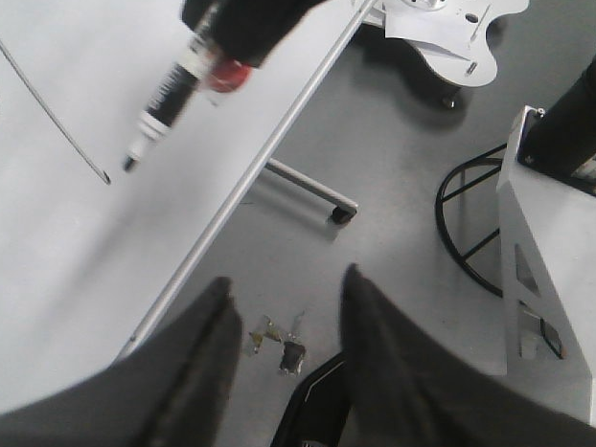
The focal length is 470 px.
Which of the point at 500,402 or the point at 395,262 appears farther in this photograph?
the point at 395,262

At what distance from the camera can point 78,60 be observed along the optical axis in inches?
12.62

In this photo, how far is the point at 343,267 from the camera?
1284 mm

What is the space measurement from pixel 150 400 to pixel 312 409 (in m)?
0.985

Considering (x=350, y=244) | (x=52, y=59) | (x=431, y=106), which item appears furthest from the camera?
(x=431, y=106)

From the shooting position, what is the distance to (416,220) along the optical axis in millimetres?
1409

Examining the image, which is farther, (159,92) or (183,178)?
(183,178)

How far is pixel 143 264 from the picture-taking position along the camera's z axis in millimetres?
404

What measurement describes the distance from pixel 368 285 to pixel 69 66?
0.293 meters

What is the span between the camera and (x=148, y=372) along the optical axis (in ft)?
0.252

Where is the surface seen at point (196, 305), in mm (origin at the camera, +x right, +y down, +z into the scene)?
(-22, 18, 103)

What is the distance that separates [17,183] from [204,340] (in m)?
0.273

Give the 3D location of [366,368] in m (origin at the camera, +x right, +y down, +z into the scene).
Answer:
(0.014, 0.029, 0.096)

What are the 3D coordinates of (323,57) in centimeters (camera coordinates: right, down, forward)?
(3.1, -20.5, 57.5)

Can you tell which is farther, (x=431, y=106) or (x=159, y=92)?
(x=431, y=106)

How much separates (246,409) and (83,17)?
93.7 centimetres

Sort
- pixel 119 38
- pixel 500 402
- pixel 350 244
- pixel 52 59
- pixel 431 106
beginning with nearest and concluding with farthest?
pixel 500 402, pixel 52 59, pixel 119 38, pixel 350 244, pixel 431 106

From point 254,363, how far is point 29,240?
865 millimetres

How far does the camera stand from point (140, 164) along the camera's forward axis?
380 mm

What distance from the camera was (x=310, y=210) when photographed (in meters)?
1.346

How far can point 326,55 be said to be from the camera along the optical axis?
0.577 m

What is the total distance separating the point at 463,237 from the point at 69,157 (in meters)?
1.267

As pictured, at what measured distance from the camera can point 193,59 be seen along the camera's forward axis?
9.15 inches
